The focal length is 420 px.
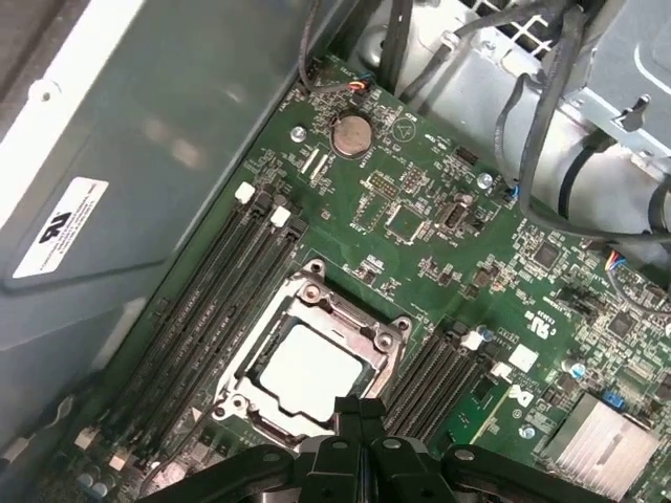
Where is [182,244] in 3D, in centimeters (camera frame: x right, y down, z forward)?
(-8.0, -0.6, 21.8)

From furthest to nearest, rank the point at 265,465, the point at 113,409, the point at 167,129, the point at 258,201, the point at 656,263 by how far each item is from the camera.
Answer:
the point at 656,263 → the point at 113,409 → the point at 258,201 → the point at 167,129 → the point at 265,465

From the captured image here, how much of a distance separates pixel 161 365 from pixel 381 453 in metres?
0.157

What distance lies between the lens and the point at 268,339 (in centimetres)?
22.0

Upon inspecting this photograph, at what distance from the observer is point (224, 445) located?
0.752 feet

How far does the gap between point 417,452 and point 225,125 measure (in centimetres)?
14.3

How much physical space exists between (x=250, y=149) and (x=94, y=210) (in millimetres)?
113

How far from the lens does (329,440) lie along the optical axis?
0.114 m

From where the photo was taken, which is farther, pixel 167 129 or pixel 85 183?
pixel 167 129

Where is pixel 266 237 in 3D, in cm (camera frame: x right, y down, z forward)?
(-3.6, -1.0, 21.8)

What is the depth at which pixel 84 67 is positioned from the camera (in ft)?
0.225

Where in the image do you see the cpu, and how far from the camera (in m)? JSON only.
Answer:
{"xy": [309, 372], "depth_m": 0.219}

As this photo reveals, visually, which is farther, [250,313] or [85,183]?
[250,313]

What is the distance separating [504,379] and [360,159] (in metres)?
0.136

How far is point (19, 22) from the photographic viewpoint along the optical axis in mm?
67

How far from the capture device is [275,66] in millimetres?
185

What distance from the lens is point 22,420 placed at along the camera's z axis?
17.5 centimetres

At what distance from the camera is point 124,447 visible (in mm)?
214
